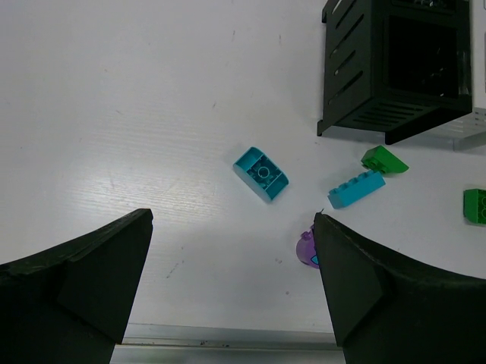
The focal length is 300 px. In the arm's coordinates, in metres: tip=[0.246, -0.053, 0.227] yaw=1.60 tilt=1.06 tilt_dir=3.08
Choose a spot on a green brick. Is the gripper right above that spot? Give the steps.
Green brick: at (378, 159)
Where the gripper would land: (209, 227)
Offset right in the picture: about 0.208 m
Offset up in the picture: about 0.086 m
Picture right, in the arm's axes = (cos(yaw), sin(yaw)) = (cos(1.60), sin(1.60)) = (-0.029, 1.000)
Picture up, in the arm's axes = (-sin(yaw), cos(yaw)) = (-1.000, -0.029)
Move = offset right * picture right + offset up * picture up = 0.208 * (-0.029, 1.000) + 0.086 * (-1.000, -0.029) = (-0.092, 0.206) m
Target = tip + move = (0.246, -0.053) + (-0.092, 0.206) = (0.154, 0.153) m
Length of the move = sqrt((-0.092)^2 + 0.206^2) = 0.226 m
Lined up (within 0.02 m)? 0.226 >= 0.02, so no
